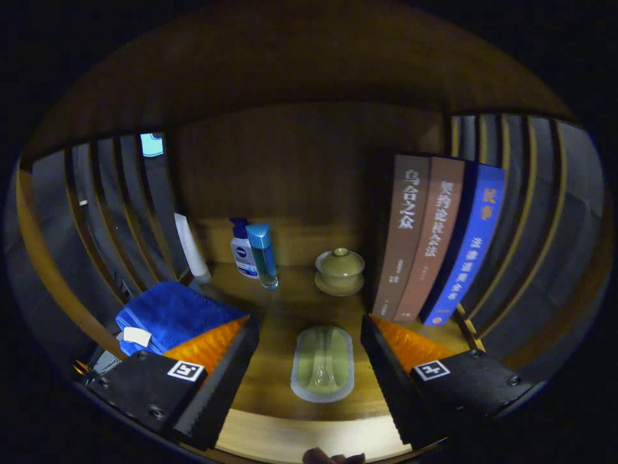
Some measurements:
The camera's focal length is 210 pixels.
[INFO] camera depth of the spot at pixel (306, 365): 195 mm.
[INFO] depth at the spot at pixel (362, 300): 333 mm.
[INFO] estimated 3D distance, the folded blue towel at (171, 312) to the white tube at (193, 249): 166 mm.
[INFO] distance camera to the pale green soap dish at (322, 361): 181 mm.
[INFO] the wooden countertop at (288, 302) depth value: 342 mm.
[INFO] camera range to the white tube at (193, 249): 363 mm.
